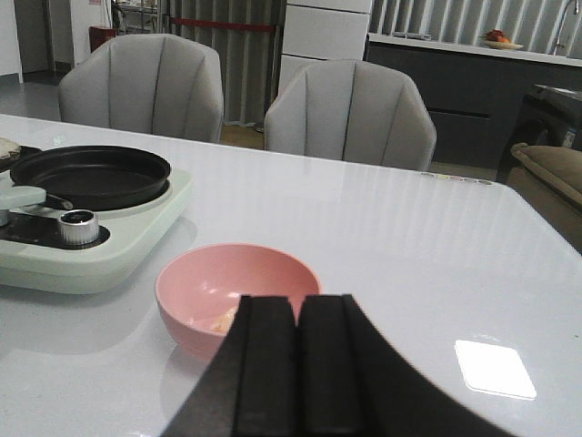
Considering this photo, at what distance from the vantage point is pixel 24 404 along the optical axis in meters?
0.306

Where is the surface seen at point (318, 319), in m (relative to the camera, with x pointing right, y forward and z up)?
(0.007, 0.101, -0.025)

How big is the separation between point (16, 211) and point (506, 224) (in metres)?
0.653

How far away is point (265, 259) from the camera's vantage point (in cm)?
41.7

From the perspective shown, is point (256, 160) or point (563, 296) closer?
point (563, 296)

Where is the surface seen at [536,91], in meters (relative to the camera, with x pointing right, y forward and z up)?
(1.111, 2.028, 0.522)

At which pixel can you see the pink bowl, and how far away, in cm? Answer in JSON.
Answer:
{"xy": [192, 287], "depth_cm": 39.0}

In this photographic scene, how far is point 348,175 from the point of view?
83.5 cm

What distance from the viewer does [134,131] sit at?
1.399 m

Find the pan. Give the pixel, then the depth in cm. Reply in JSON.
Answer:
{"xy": [92, 174], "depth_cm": 55.3}

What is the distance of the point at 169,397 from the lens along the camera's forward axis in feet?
1.065

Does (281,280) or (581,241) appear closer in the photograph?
(281,280)

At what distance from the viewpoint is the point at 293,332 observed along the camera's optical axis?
0.097 metres

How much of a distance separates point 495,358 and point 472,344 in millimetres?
22

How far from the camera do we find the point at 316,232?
23.59 inches

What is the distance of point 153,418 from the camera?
0.307 metres

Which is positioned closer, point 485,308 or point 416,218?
point 485,308

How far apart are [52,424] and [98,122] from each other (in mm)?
1208

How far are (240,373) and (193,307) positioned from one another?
1.041 feet
